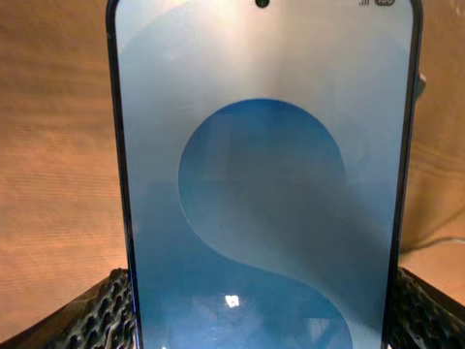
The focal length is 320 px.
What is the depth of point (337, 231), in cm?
8.5
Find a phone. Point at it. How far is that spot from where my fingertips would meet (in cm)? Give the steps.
Where the fingertips would meet: at (260, 286), depth: about 9.5 cm
Phone: at (264, 83), depth: about 7.8 cm
Forward = object depth - fingertip depth = 7.8 - 9.5 = -1.7 cm
Right of the fingertips: about 0.1 cm
Down from the fingertips: about -5.6 cm
Distance = sqrt(forward^2 + right^2 + down^2) = sqrt((-1.7)^2 + 0.1^2 + (-5.6)^2) = 5.9 cm
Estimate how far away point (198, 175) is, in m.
0.081
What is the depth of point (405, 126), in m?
0.081
